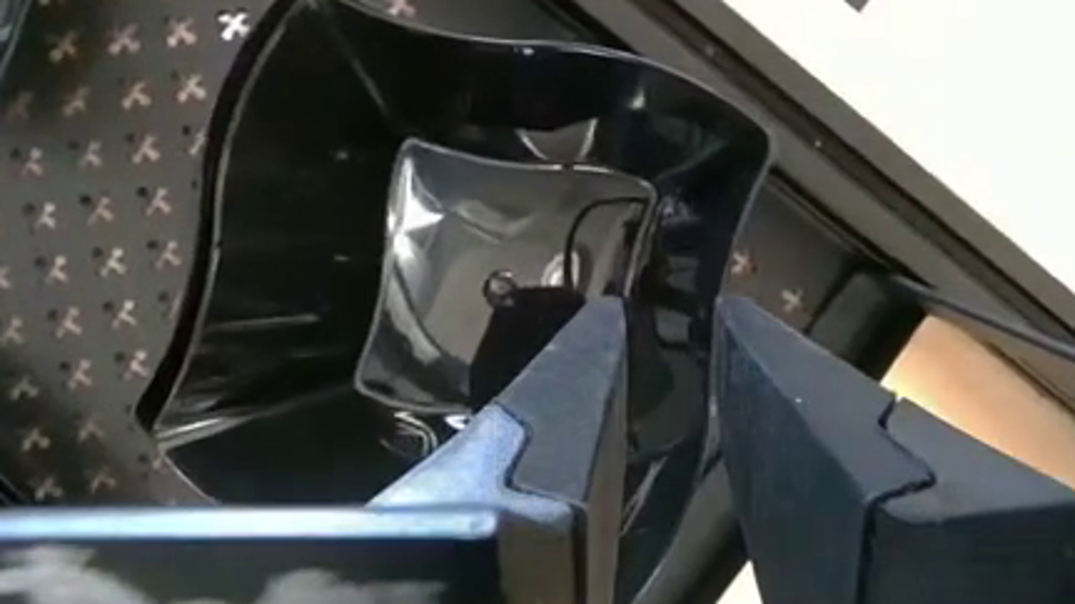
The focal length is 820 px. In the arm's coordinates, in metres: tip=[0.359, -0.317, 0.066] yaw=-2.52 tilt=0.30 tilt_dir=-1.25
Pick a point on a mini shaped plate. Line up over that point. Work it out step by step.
Mini shaped plate: pixel (452, 260)
Going straight down, the gripper lands at: (638, 275)
Offset right in the picture ≈ -0.037 m
Offset up in the picture ≈ 0.002 m
Picture right, in the arm's axes = (cos(yaw), sin(yaw)) = (cos(-2.52), sin(-2.52)) = (-0.813, -0.582)
Picture up, in the arm's axes = (-sin(yaw), cos(yaw)) = (0.582, -0.813)
Move = offset right × picture right + offset up × picture up = -0.037 × (-0.813, -0.582) + 0.002 × (0.582, -0.813) = (0.031, 0.020) m
Goal = tip + move = (0.359, -0.317) + (0.031, 0.020) = (0.390, -0.297) m
Distance to move = √(0.031² + 0.020²) = 0.037 m
Lined up already (within 0.02 m)? 0.037 ≥ 0.02, so no
